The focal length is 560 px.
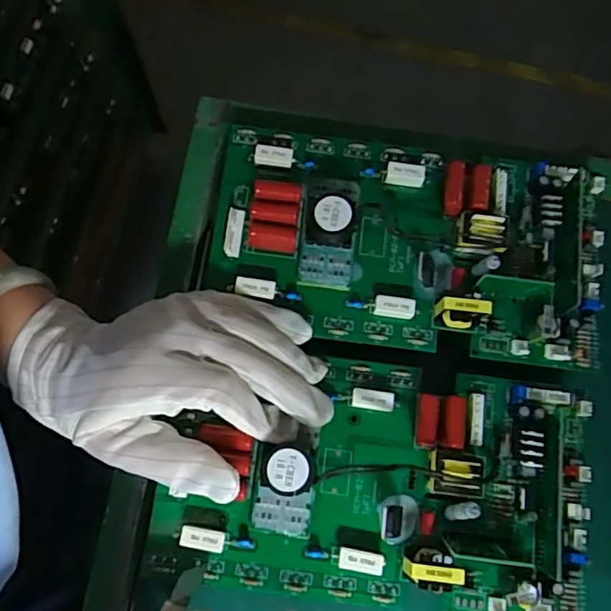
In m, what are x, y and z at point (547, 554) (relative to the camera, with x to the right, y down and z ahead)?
(0.125, 0.128, 0.290)

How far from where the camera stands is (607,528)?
334 mm

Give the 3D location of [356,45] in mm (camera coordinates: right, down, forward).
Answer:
(128, -658, 1436)

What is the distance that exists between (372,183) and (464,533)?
205 millimetres

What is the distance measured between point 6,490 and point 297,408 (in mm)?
144

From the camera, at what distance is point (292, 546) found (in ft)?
0.96

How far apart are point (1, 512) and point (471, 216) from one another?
0.943 feet

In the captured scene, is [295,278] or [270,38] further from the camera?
[270,38]

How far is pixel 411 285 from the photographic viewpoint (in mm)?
329

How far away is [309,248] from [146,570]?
7.61 inches

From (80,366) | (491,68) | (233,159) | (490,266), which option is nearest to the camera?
(80,366)

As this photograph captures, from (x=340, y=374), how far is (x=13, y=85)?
29.42 inches

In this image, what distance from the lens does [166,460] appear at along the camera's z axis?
27.1 centimetres

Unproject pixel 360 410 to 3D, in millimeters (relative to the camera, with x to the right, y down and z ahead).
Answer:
(30, 58, 313)

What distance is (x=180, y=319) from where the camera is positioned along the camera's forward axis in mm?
287

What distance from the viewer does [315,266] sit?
326mm

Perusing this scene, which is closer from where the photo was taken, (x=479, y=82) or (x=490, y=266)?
(x=490, y=266)

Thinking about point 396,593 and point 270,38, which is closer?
point 396,593

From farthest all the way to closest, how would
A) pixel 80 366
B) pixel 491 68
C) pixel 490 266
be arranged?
pixel 491 68
pixel 490 266
pixel 80 366

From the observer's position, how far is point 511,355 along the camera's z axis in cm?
32.3

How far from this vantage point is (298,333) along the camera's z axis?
0.31 m

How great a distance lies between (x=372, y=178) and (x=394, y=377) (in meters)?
0.12

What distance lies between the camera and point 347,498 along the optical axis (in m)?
0.30
